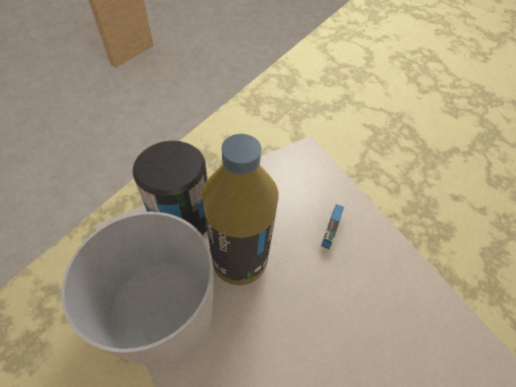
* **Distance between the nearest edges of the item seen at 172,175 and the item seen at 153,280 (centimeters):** 1.7 centimeters
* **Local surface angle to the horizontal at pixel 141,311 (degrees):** 0°
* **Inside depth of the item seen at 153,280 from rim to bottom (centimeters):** 10.0 centimeters
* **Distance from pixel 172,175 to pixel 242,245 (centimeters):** 10.0 centimeters
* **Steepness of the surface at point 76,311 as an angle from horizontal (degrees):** 87°
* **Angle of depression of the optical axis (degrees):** 54°
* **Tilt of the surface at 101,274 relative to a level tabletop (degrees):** 86°
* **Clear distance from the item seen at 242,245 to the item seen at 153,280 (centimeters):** 0.9 centimeters
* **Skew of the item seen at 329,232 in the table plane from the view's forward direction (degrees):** 19°
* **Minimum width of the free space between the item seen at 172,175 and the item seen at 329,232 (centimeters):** 14.1 centimeters
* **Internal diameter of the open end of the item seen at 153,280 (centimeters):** 11.8 centimeters
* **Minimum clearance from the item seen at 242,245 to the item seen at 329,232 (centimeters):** 6.8 centimeters
